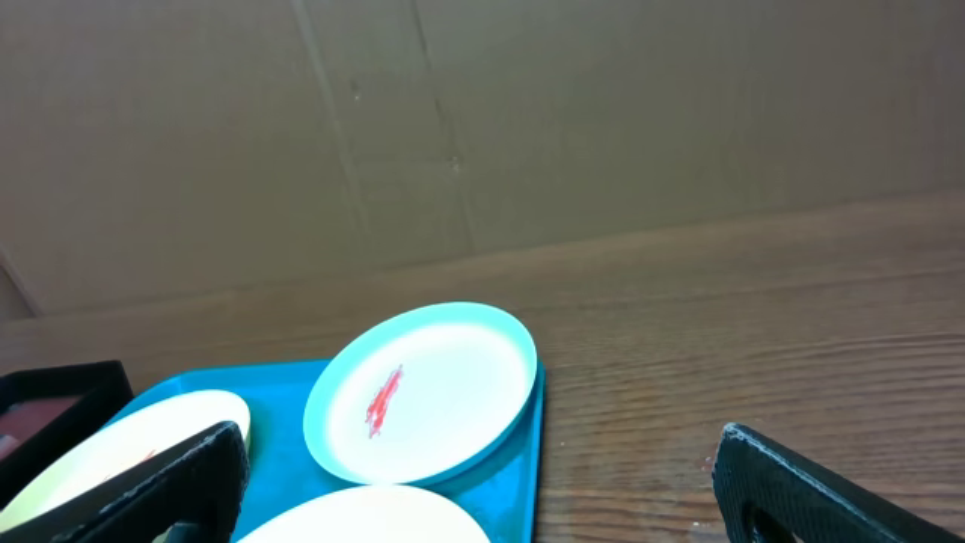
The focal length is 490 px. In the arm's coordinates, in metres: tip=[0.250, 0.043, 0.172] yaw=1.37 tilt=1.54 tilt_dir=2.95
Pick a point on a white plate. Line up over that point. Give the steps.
White plate: at (362, 518)
Where the gripper would land: below the image
Offset right in the image ≈ -0.112 m
Offset up in the image ≈ 0.126 m
Image right, in the arm's axes = (cos(yaw), sin(yaw)) = (cos(1.37), sin(1.37)) = (0.199, 0.980)
Image up, in the arm's axes = (-sin(yaw), cos(yaw)) = (-0.980, 0.199)
Move = offset right × image right + offset up × image up = -0.112 × (0.199, 0.980) + 0.126 × (-0.980, 0.199) = (-0.146, -0.085) m
Goal = tip + move = (0.250, 0.043) + (-0.146, -0.085) = (0.104, -0.042) m
Distance to move = √((-0.146)² + (-0.085)²) = 0.169 m
Lined up before moving (within 0.02 m)? 0.169 ≥ 0.02, so no
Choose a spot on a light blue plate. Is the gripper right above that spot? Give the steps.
Light blue plate: at (422, 391)
Where the gripper would land: below the image
Offset right in the image ≈ -0.089 m
Offset up in the image ≈ 0.242 m
Image right, in the arm's axes = (cos(yaw), sin(yaw)) = (cos(1.37), sin(1.37)) = (0.199, 0.980)
Image up, in the arm's axes = (-sin(yaw), cos(yaw)) = (-0.980, 0.199)
Move = offset right × image right + offset up × image up = -0.089 × (0.199, 0.980) + 0.242 × (-0.980, 0.199) = (-0.255, -0.039) m
Goal = tip + move = (0.250, 0.043) + (-0.255, -0.039) = (-0.005, 0.004) m
Distance to move = √((-0.255)² + (-0.039)²) = 0.258 m
Lined up (within 0.02 m)? 0.258 ≥ 0.02, so no
